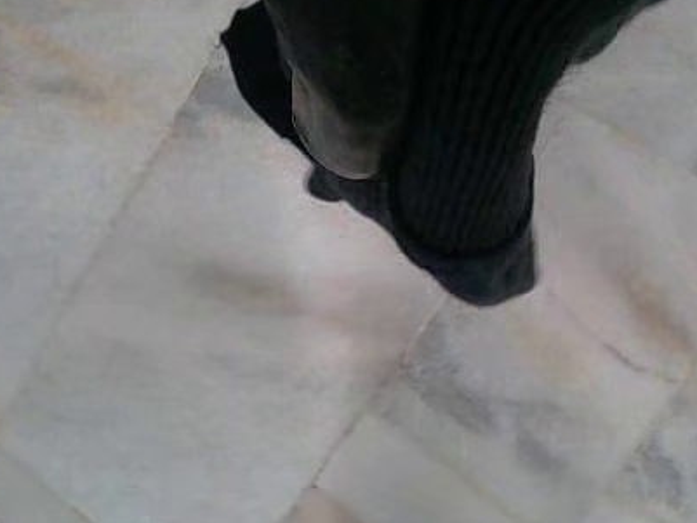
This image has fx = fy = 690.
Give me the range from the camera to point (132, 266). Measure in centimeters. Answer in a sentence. I'd say 70 cm.
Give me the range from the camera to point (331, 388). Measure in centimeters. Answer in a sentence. I'd say 72 cm.
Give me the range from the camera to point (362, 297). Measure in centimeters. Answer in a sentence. I'd say 69 cm.
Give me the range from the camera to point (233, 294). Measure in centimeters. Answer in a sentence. I'd say 70 cm.
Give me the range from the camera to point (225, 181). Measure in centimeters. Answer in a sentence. I'd say 66 cm.
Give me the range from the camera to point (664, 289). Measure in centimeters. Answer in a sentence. I'd say 68 cm.
